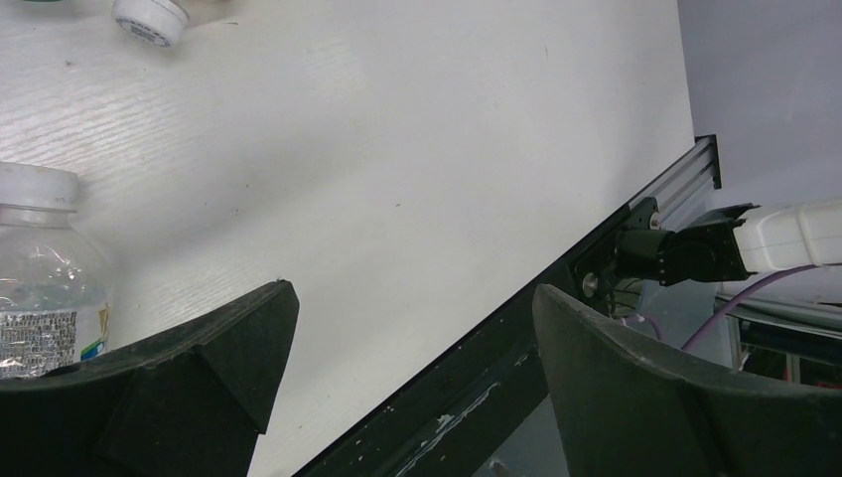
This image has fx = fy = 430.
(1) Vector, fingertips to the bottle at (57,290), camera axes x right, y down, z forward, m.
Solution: (-0.157, 0.004, 0.037)
